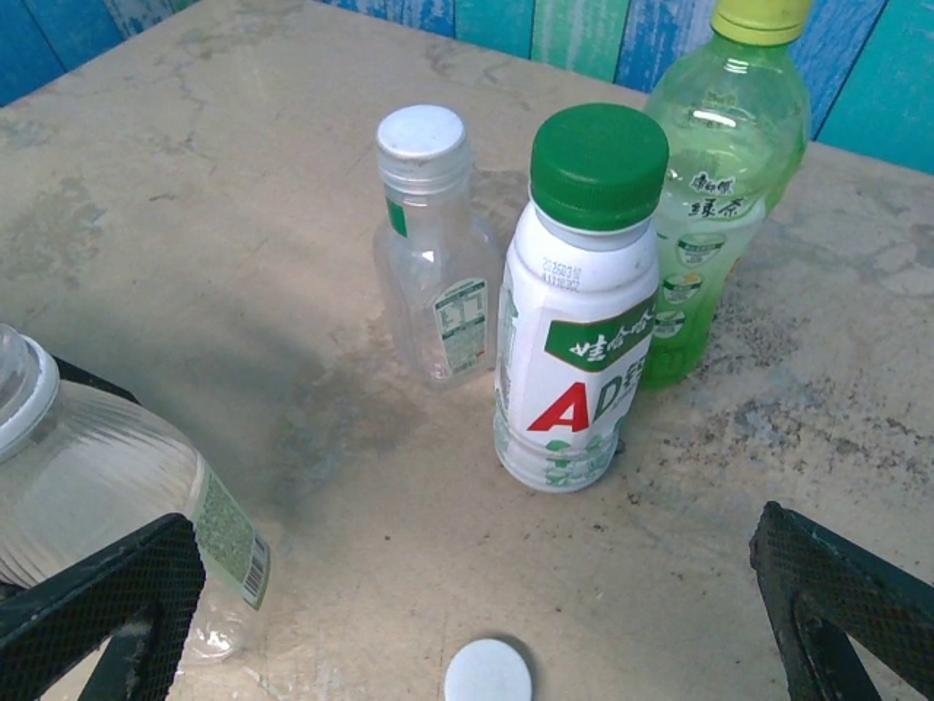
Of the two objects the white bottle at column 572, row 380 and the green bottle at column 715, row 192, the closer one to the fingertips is the white bottle.
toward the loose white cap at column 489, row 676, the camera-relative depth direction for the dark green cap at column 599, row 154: farther
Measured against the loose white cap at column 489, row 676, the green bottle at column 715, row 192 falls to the right in the image.
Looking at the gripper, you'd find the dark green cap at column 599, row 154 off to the right in this shot.
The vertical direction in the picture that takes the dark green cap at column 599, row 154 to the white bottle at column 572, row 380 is down.
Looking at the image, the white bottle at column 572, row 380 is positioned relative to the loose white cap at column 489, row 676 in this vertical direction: up.
